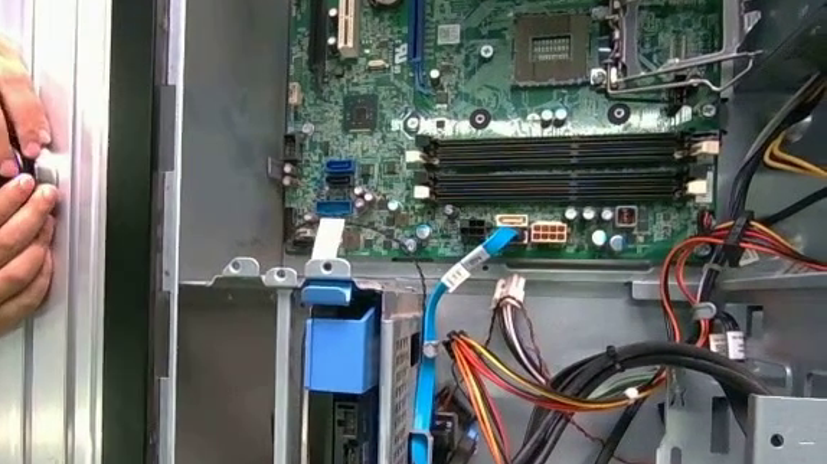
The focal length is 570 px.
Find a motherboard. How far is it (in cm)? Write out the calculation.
Position in the image: (479, 91)
Endpoints: (288, 105), (719, 105)
Size in pixels = 719 − 288 = 431 px
Actual size ≈ 24.2 cm
Distance from the camera = focal length × actual size ÷ size in pixels = 570 × 24.2 ÷ 431 = 32.0 cm
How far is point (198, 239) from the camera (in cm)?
27.1
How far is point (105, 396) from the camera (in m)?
0.210
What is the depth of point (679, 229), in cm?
30.2
